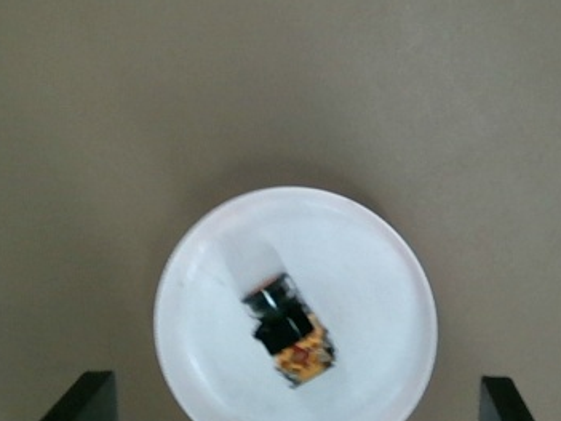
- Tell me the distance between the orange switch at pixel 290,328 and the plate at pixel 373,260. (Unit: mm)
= 69
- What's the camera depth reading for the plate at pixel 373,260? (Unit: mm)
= 403
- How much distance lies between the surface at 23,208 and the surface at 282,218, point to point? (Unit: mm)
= 184
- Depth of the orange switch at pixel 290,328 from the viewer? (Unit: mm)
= 397
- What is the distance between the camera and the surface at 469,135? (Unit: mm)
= 393
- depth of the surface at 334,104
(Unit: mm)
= 406
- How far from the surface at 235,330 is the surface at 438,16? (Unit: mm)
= 249
